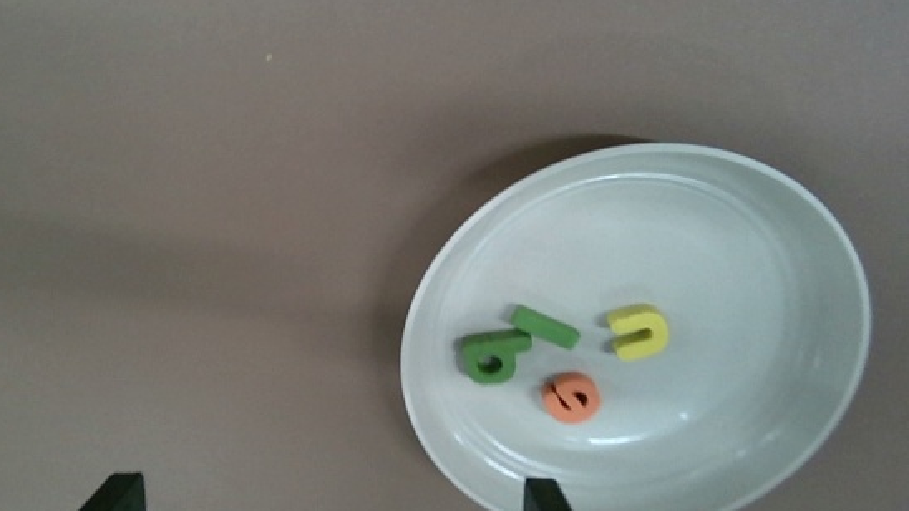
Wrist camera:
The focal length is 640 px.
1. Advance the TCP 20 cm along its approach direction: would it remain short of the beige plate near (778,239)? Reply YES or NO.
NO.
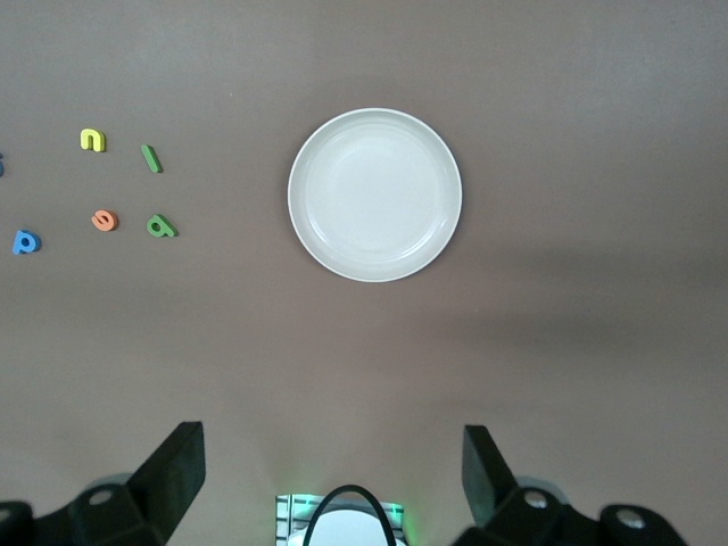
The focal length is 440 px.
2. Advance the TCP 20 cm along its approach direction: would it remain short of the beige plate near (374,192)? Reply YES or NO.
YES.
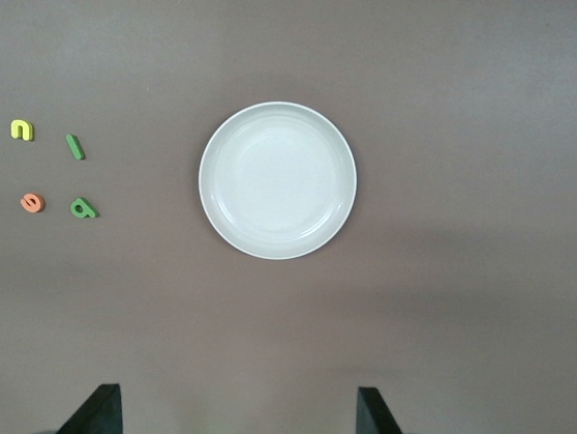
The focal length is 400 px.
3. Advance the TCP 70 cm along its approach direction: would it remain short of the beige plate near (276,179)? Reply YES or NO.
NO.
